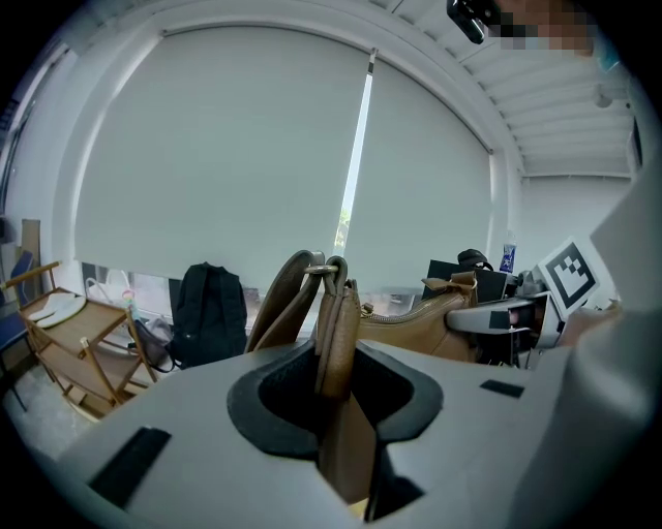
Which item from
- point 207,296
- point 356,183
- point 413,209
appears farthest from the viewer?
point 413,209

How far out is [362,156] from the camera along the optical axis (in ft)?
2.461

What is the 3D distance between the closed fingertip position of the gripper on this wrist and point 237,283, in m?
0.674

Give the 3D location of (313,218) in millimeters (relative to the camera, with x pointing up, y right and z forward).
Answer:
(226, -92, 759)

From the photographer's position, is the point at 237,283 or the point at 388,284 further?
the point at 388,284

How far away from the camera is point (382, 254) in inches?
34.91

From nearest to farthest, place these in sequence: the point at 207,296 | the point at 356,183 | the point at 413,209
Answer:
the point at 207,296
the point at 356,183
the point at 413,209

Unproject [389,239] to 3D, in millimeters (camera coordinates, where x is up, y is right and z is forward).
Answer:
(144, 336, 883)

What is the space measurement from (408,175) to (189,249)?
1279mm

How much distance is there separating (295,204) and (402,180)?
66.5 cm

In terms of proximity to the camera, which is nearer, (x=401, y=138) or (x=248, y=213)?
(x=248, y=213)

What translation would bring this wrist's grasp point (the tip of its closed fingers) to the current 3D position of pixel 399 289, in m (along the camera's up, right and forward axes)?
(-0.122, 0.438, 0.868)

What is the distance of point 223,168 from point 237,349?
0.833 metres

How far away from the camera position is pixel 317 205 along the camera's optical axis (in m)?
0.749

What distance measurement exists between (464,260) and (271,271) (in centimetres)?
93.2

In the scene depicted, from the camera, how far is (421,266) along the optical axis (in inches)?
39.53

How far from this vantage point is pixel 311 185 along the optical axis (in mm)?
720

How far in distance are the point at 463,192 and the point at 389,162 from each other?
847 millimetres

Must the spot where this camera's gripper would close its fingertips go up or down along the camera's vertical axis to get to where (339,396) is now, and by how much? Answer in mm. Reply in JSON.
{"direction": "down", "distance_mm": 35}

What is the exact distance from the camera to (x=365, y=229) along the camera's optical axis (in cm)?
82.9

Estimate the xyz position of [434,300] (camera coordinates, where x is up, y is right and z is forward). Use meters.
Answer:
(-0.047, 0.131, 0.175)

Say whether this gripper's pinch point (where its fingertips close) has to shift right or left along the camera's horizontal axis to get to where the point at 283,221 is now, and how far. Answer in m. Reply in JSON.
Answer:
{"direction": "left", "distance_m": 0.240}

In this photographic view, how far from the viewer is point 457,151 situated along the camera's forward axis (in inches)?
38.22

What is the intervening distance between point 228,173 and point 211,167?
8.9cm

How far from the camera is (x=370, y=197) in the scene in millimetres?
805

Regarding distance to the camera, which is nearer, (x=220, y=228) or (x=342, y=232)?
(x=220, y=228)

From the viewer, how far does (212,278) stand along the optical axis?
585 mm
